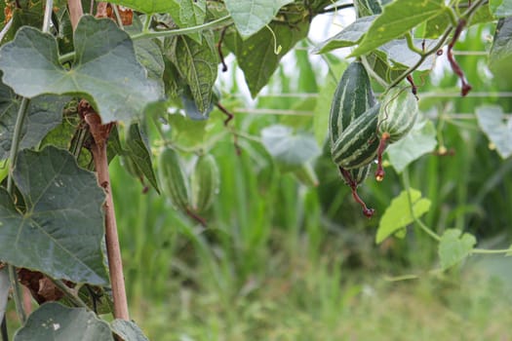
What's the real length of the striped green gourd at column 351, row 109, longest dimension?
It comes to about 8.0 centimeters.
